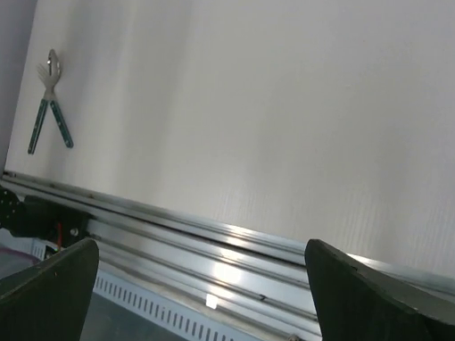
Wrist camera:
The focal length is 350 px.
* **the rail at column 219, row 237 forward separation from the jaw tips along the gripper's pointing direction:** 163 mm.
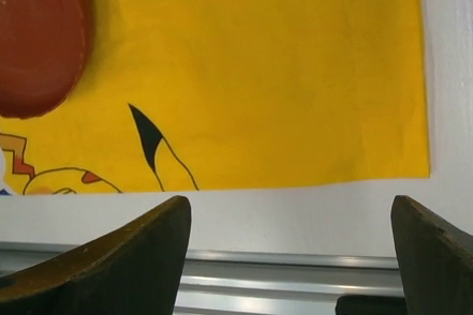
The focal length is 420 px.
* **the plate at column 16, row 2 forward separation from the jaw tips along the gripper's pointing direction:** 196 mm.
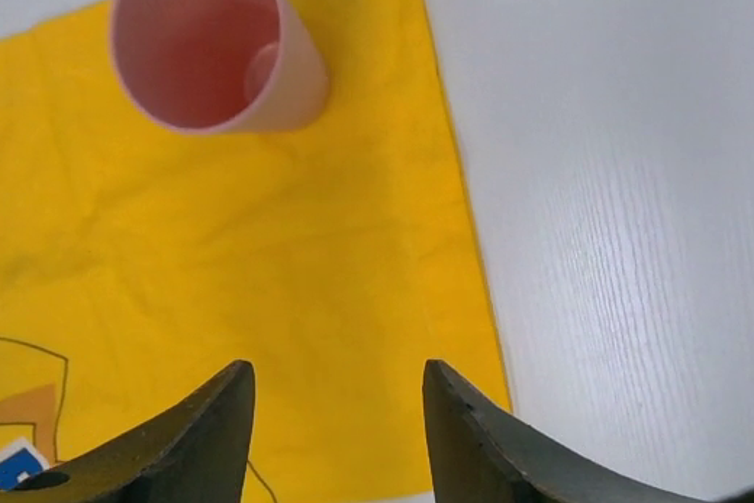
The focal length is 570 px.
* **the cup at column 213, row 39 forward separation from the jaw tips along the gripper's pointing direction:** 236 mm.
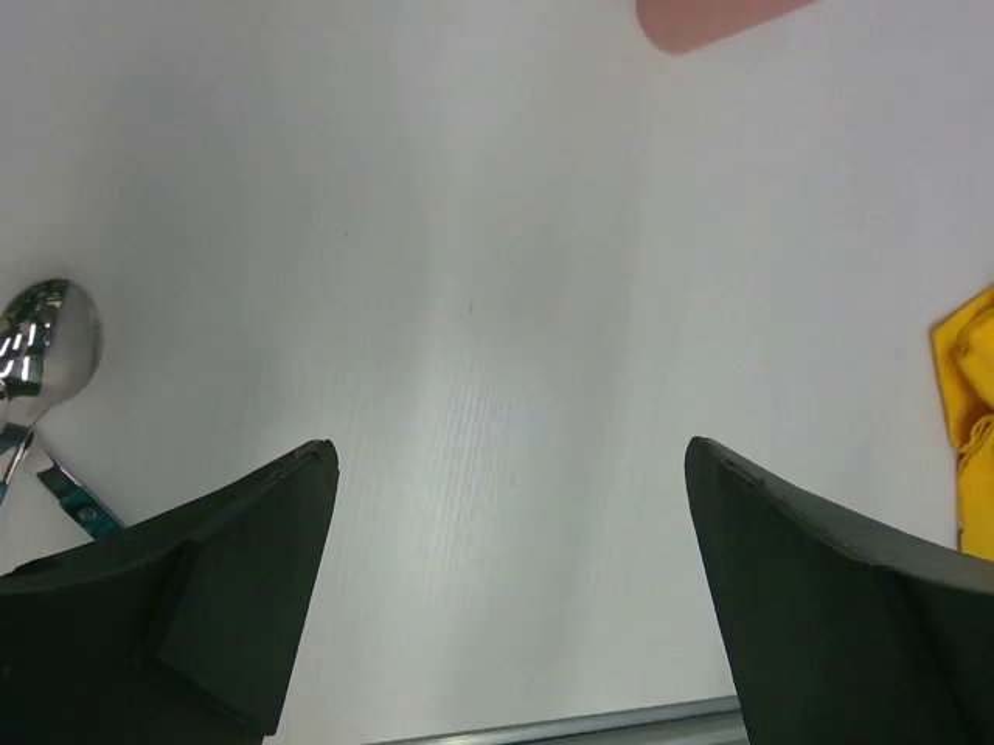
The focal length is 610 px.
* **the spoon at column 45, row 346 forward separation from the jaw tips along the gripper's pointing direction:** 100 mm.
